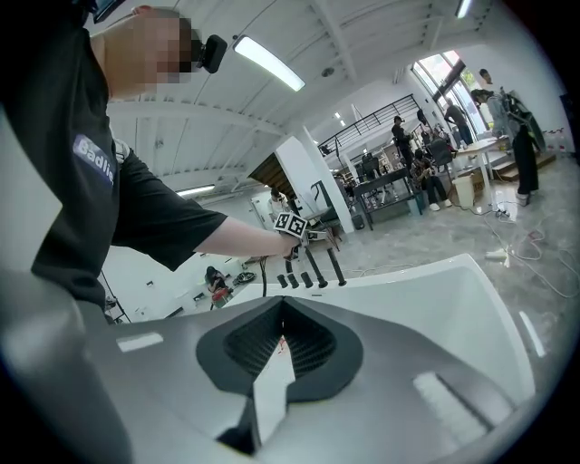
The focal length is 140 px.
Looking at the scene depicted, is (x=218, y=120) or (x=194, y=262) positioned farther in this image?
(x=194, y=262)

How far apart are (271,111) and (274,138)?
1.083m

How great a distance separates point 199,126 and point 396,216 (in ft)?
13.006

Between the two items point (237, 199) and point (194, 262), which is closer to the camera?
point (194, 262)

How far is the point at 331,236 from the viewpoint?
2.824m

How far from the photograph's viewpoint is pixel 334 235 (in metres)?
3.137

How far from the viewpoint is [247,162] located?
3.866 meters

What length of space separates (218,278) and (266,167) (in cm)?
362.0

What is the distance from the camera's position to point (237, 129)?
2288 millimetres

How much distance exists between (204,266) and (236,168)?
3.208 m

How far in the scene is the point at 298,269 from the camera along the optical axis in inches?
100.28

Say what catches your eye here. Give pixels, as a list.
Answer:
- fittings (313, 265)

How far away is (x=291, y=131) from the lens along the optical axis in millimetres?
2798

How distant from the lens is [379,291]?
508 mm

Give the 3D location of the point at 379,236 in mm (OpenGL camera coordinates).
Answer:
(1531, -127, -2055)

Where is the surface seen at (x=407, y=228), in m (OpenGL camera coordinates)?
(1.847, -0.004, -1.732)

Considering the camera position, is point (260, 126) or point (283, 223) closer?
point (283, 223)

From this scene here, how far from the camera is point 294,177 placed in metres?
3.490
